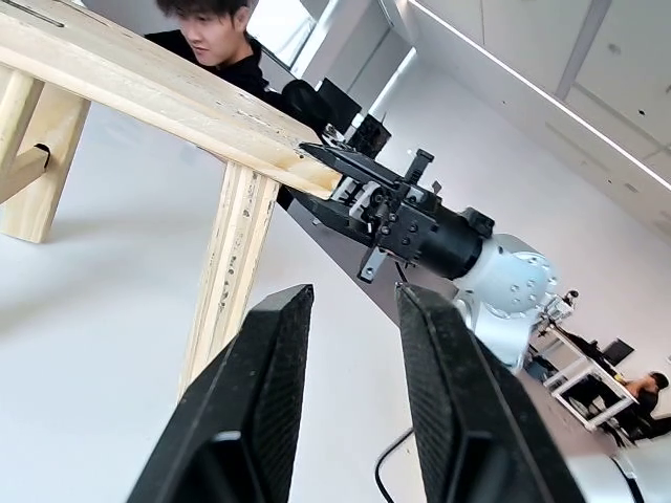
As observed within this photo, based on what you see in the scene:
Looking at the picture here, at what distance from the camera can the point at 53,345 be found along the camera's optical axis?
0.280m

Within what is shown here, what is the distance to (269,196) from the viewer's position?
0.663 feet

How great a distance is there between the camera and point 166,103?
165mm

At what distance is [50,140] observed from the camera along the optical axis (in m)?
0.298

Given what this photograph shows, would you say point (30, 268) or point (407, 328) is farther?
point (30, 268)

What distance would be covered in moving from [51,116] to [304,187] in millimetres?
274

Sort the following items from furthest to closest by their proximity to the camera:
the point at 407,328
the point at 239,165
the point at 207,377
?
the point at 239,165 > the point at 407,328 > the point at 207,377

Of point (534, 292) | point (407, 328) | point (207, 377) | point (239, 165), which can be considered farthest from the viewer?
point (534, 292)

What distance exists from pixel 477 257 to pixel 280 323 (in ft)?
0.818

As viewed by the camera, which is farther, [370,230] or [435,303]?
[370,230]

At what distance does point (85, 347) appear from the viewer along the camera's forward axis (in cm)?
29.7

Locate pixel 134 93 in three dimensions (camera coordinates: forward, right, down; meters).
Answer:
(0.160, -0.106, -0.090)

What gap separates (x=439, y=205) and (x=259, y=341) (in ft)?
0.804

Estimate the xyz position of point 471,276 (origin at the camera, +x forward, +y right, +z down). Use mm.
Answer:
(283, 113, 4)

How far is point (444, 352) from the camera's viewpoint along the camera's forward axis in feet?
0.207

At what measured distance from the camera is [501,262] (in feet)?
0.896

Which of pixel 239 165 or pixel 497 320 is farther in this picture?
pixel 497 320

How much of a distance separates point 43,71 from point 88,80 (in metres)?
0.021

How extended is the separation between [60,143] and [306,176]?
0.897 ft

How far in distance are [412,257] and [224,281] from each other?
154mm

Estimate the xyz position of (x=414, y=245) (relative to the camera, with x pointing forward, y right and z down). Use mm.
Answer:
(271, 60, -22)

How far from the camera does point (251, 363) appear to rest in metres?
0.061

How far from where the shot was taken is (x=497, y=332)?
11.19 inches
